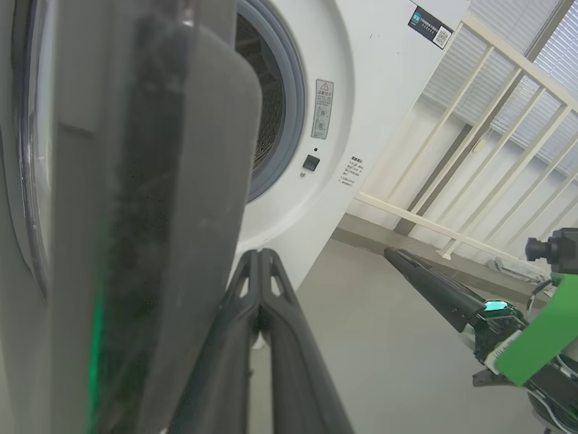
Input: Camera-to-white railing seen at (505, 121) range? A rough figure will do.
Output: Approximately 1.4 meters.
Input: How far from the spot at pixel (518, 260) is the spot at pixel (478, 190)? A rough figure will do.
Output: That's roughly 0.5 meters.
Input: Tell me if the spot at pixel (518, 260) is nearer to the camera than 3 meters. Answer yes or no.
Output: yes
